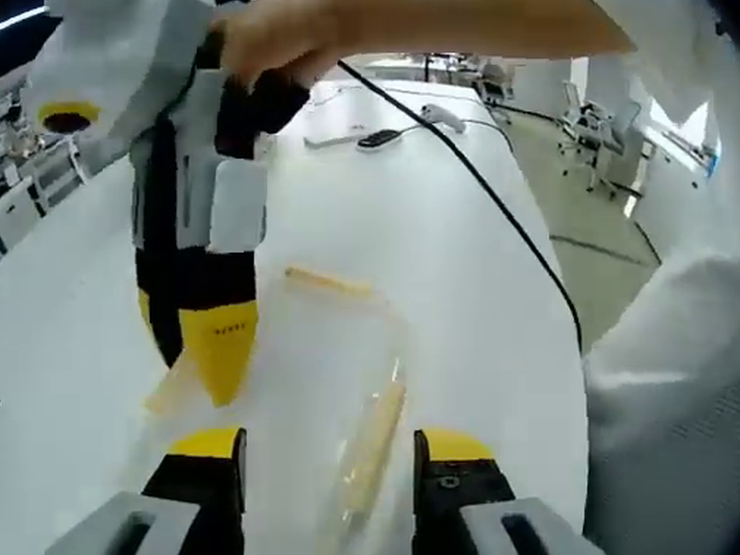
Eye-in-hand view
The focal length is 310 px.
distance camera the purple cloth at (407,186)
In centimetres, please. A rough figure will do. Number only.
No purple cloth in this image.
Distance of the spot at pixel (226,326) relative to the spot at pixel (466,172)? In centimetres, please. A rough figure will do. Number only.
48
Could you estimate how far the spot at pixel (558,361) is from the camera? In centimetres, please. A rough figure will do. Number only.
22
